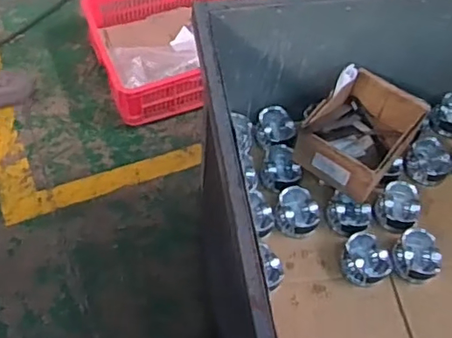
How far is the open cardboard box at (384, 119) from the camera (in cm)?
97.9
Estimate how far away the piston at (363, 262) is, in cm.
92.2
